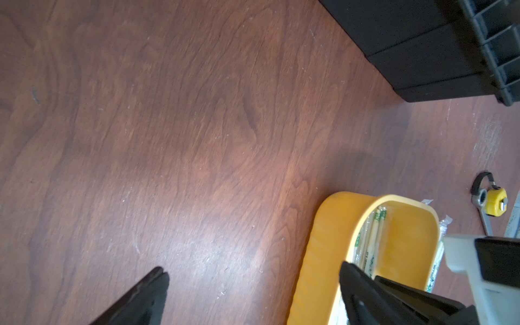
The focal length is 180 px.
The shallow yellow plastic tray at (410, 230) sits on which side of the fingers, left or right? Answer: Right.
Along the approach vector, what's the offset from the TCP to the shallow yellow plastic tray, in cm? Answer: 13 cm.
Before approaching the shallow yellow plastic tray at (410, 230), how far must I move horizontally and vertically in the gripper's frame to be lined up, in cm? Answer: 22 cm to the right, 11 cm down.
